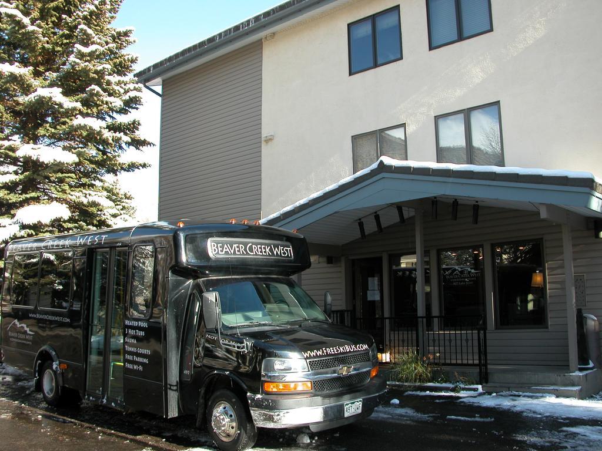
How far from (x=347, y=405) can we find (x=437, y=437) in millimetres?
1343

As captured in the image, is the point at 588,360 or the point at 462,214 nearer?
the point at 588,360

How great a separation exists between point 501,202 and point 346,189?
8.49 ft

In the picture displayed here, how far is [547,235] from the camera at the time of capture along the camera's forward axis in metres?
10.2

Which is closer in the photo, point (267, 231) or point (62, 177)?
point (267, 231)

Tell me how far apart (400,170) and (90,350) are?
5446 millimetres

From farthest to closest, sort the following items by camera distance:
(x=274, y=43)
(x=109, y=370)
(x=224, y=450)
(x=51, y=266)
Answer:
(x=274, y=43) > (x=51, y=266) > (x=109, y=370) > (x=224, y=450)

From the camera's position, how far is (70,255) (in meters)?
8.05

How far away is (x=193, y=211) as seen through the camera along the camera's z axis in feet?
53.1

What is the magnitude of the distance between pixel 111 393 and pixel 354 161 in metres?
7.87

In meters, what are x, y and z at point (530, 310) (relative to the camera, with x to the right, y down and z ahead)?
(4.46, 1.66, 10.33)

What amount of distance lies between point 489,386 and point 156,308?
18.0ft

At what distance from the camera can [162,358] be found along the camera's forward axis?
622 cm

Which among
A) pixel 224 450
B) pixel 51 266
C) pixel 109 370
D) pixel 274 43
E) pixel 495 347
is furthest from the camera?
pixel 274 43

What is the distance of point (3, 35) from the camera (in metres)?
16.0

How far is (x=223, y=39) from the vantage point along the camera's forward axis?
15.3 meters

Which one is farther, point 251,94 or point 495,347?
point 251,94

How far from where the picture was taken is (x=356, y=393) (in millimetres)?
5758

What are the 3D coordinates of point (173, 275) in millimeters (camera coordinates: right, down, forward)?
(-1496, 591, 6254)

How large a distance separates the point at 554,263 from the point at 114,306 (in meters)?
7.89

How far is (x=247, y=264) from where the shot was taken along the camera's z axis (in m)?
6.59

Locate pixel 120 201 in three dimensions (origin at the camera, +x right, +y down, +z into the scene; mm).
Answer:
(-5805, -767, 17141)

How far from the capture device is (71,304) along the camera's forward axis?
7.85m
